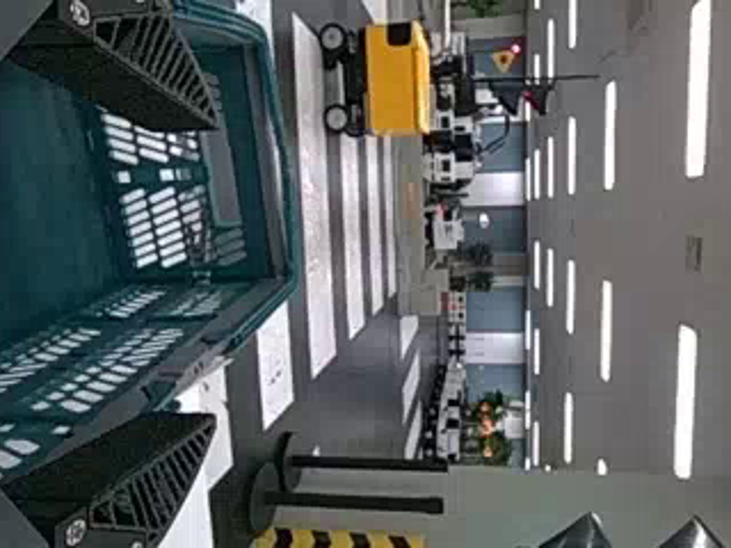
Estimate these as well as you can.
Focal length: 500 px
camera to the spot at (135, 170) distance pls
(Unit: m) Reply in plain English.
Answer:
0.41 m.
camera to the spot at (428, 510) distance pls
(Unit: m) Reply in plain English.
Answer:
2.20 m.
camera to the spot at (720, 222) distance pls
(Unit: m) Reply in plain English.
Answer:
3.14 m.
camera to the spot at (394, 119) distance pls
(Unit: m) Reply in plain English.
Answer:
3.48 m.
